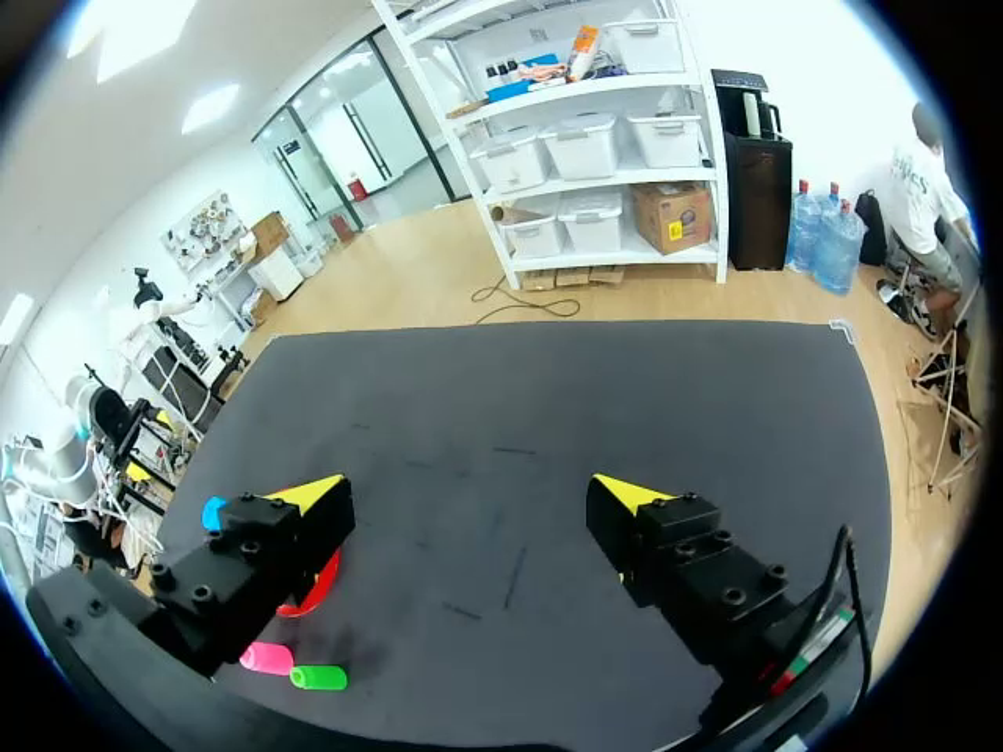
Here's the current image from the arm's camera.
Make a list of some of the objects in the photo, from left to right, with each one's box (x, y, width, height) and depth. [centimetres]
1. cardboard box: [251, 290, 26, 36]; 335.0 cm
2. cardboard box: [252, 212, 36, 46]; 312.8 cm
3. white plastic storage bin: [470, 127, 77, 66]; 112.8 cm
4. white metal shelf: [483, 154, 235, 50]; 103.9 cm
5. white plastic storage bin: [500, 194, 66, 64]; 145.5 cm
6. white metal shelf: [511, 227, 208, 46]; 132.3 cm
7. cardboard box: [520, 269, 36, 22]; 169.1 cm
8. white plastic storage bin: [539, 113, 78, 67]; 98.4 cm
9. cardboard box: [556, 266, 33, 21]; 154.6 cm
10. white plastic storage bin: [558, 190, 64, 64]; 127.5 cm
11. cardboard box: [589, 265, 36, 20]; 145.4 cm
12. white plastic storage bin: [628, 114, 74, 54]; 85.4 cm
13. cardboard box: [632, 183, 80, 72]; 109.5 cm

